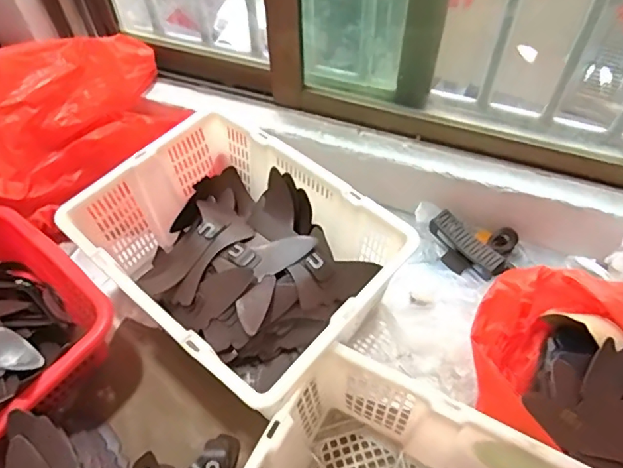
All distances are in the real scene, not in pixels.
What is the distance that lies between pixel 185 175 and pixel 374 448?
481 millimetres

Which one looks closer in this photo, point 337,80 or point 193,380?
point 193,380

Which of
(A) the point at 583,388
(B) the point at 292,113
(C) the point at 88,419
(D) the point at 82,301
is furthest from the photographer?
(B) the point at 292,113

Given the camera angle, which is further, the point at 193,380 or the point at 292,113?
the point at 292,113

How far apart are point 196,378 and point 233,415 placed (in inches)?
3.08

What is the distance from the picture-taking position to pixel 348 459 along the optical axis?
64.7 centimetres

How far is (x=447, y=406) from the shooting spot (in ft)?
1.73

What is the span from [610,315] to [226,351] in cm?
48.8

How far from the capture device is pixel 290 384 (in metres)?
0.54

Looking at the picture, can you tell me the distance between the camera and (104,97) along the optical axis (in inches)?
33.30

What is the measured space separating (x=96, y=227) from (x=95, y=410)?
0.821ft

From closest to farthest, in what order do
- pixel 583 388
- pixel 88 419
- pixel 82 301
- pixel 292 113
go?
pixel 583 388, pixel 88 419, pixel 82 301, pixel 292 113

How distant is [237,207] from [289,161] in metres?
0.14

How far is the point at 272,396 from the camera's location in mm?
532

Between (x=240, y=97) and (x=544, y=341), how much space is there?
2.003 ft

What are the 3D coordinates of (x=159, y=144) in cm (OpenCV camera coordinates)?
(-21.8, -12.8, 73.3)

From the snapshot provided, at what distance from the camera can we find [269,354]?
0.70 meters

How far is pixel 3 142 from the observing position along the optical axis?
2.584 feet

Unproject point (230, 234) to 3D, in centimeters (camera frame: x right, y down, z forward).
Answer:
(-11.9, 0.0, 74.7)

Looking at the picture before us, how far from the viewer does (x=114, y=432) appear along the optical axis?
680 mm

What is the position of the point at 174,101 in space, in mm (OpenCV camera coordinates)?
(-240, -231, 895)

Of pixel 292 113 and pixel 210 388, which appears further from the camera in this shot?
pixel 292 113

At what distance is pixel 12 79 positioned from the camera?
77.8 centimetres
